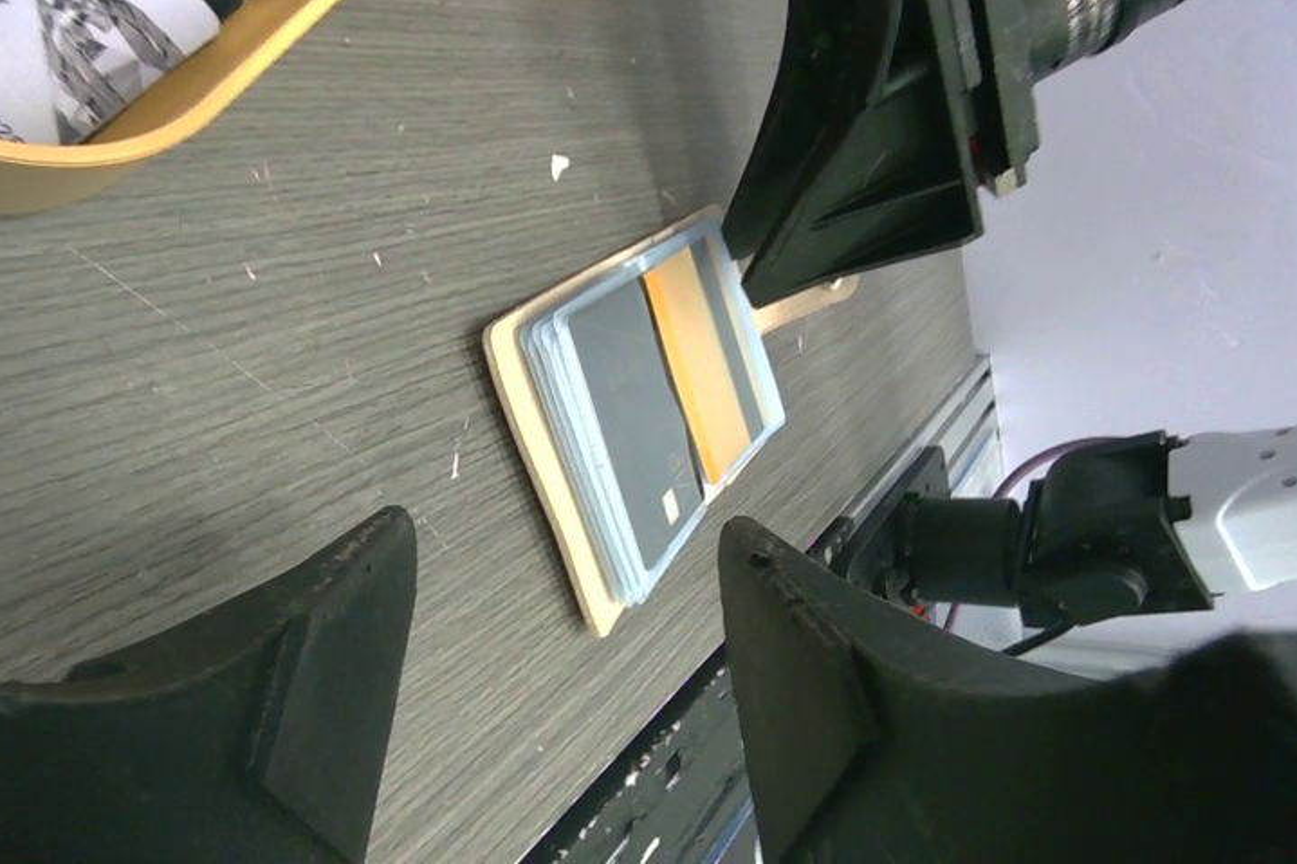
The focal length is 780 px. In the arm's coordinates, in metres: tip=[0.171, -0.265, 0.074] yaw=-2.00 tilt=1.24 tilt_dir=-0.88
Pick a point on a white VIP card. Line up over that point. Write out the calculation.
White VIP card: at (22, 69)
Where the gripper would land: (364, 533)
Error right in the image ≈ -0.082 m
Error up in the image ≈ 0.074 m
Image right, in the arm's axes = (cos(yaw), sin(yaw)) = (cos(-2.00), sin(-2.00)) = (-0.416, -0.909)
Image up, in the arm's axes = (-sin(yaw), cos(yaw)) = (0.909, -0.416)
Move = error right × image right + error up × image up = -0.082 × (-0.416, -0.909) + 0.074 × (0.909, -0.416) = (0.101, 0.044) m
New position = tip + move = (0.171, -0.265) + (0.101, 0.044) = (0.272, -0.221) m
Length of the move = √(0.101² + 0.044²) = 0.110 m
Lined up already (within 0.02 m)? 0.110 ≥ 0.02, so no
